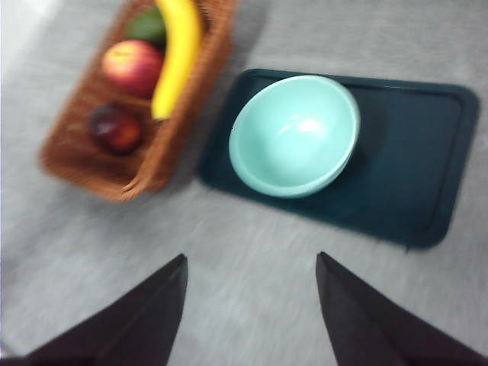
the dark tray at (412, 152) separation from fingertips (cm): 26.0
the green fruit at (147, 25) lateral offset from the jaws (cm; count right as positive): -13.6
depth of the pale green bowl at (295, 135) (cm): 37.9
end effector approach distance the yellow banana (cm): 34.7
measured fingertip distance to the red-orange fruit at (133, 66) (cm): 38.4
end effector approach distance the plum (cm): 30.5
